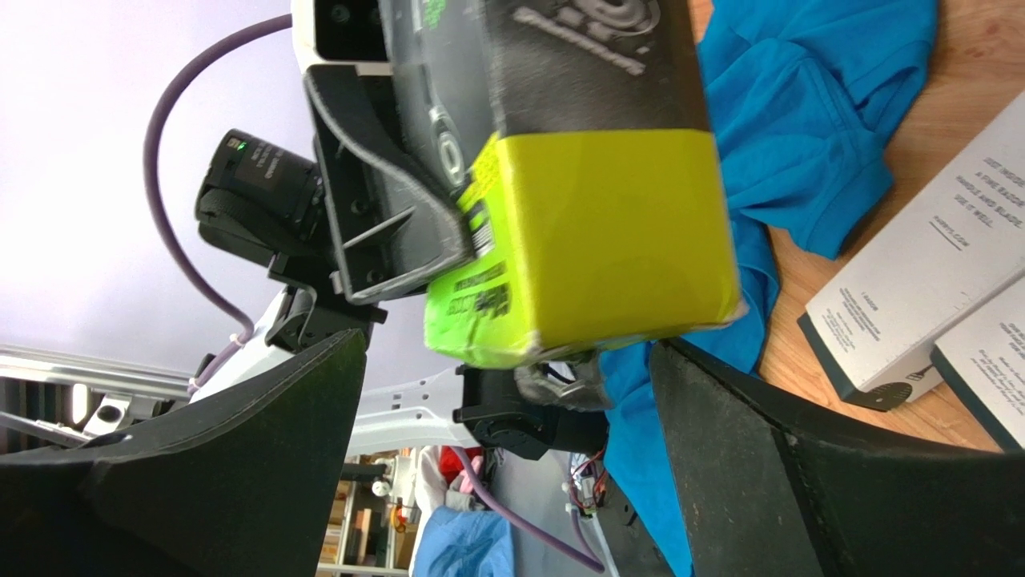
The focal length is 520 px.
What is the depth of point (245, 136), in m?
0.282
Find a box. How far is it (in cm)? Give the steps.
Pixel: (941, 259)
Edges: (899, 213), (985, 300)
Size in pixels = sqrt((985 - 899)^2 + (300 - 213)^2) = 122 px
Real size: about 5.3 cm
Depth = focal length * real size / size in pixels = 520 * 5.3 / 122 = 22.6 cm
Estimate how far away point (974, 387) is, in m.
0.189
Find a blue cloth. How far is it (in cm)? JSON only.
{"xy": [464, 550], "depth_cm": 71.8}
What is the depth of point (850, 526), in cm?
6.2
